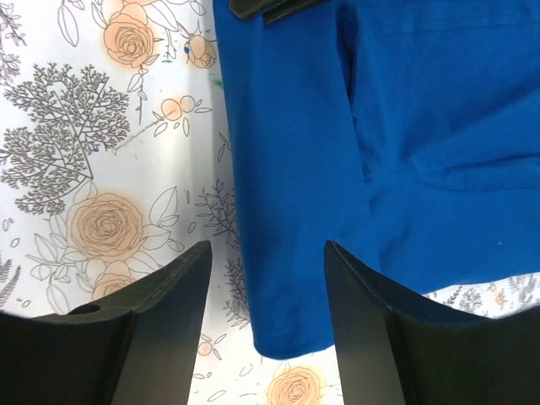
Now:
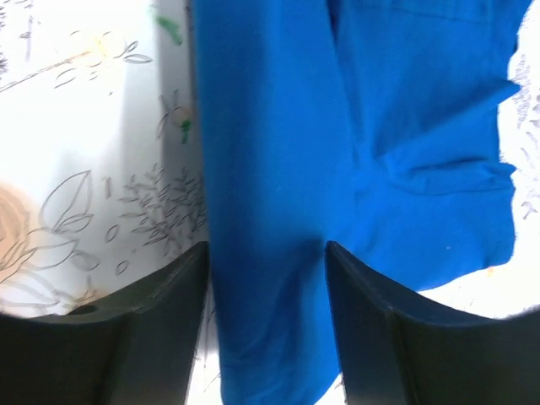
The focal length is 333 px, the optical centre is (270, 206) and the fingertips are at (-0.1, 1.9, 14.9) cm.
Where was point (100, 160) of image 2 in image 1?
[182, 178]
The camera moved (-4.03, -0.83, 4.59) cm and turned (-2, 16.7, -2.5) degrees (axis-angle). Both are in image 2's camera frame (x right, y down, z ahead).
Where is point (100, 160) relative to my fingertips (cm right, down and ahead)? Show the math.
Match in image 1: (182, 178)
Lens distortion: small
With the camera's turn undone = (182, 178) rotated by (2, -16.7, 2.5) degrees = (67, 155)
Parallax in x = 67 - 100 = -33 px
Pixels from centre = 67 - 270 = -203 px
Depth = (focal length * move right - pixels from centre * move ahead) / parallax = (333 * (-4.03) - (-203) * 4.59) / (-33) = (-1341.99 - (-931.77)) / (-33) = -410.22 / (-33) = 12.4 cm
Right of the camera = (x - centre x) * depth / focal length = (100 - 270) * 12.4 / 333 = -6.3 cm
Down from the camera = (y - centre y) * depth / focal length = (160 - 206) * 12.4 / 333 = -1.7 cm
From the fingertips = (right, down, depth) - fingertips = (-6.3, -1.7, 12.4) - (-0.1, 1.9, 14.9) = (-6.2, -3.6, -2.5) cm
If I closed now, would that point be between the fingertips? no
